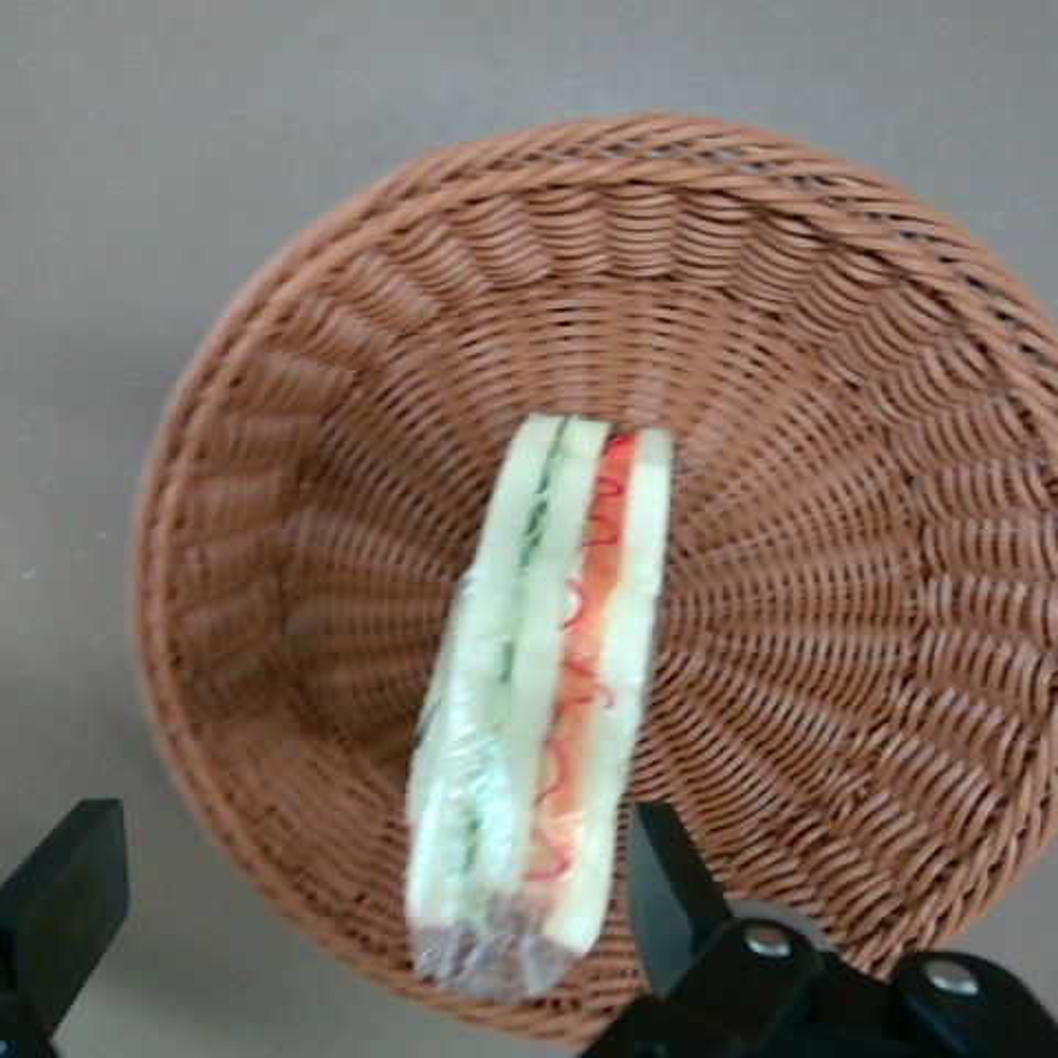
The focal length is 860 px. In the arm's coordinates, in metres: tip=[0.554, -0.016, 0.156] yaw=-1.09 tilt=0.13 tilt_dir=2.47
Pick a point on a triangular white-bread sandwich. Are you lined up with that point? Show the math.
Triangular white-bread sandwich: at (532, 715)
Going straight down, the gripper lands at: (433, 672)
Offset right in the image ≈ 0.027 m
Offset up in the image ≈ -0.004 m
Image right, in the arm's axes = (cos(yaw), sin(yaw)) = (cos(-1.09), sin(-1.09)) = (0.462, -0.887)
Image up, in the arm's axes = (-sin(yaw), cos(yaw)) = (0.887, 0.462)
Move = offset right * image right + offset up * image up = 0.027 * (0.462, -0.887) + (-0.004) * (0.887, 0.462) = (0.009, -0.026) m
Target = tip + move = (0.554, -0.016) + (0.009, -0.026) = (0.563, -0.042) m
Distance to move = sqrt(0.009^2 + (-0.026)^2) = 0.028 m
Lined up (within 0.02 m)? 0.028 >= 0.02, so no
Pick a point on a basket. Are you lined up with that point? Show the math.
Basket: at (893, 633)
Going straight down, the gripper lands at: (433, 672)
Offset right in the image ≈ 0.147 m
Offset up in the image ≈ -0.009 m, after correcting for the viewing angle (in raw pixels, the point is above the landing spot)
Image right, in the arm's axes = (cos(yaw), sin(yaw)) = (cos(-1.09), sin(-1.09)) = (0.462, -0.887)
Image up, in the arm's axes = (-sin(yaw), cos(yaw)) = (0.887, 0.462)
Move = offset right * image right + offset up * image up = 0.147 * (0.462, -0.887) + (-0.009) * (0.887, 0.462) = (0.060, -0.135) m
Target = tip + move = (0.554, -0.016) + (0.060, -0.135) = (0.614, -0.151) m
Distance to move = sqrt(0.060^2 + (-0.135)^2) = 0.148 m
Lined up (within 0.02 m)? 0.148 >= 0.02, so no
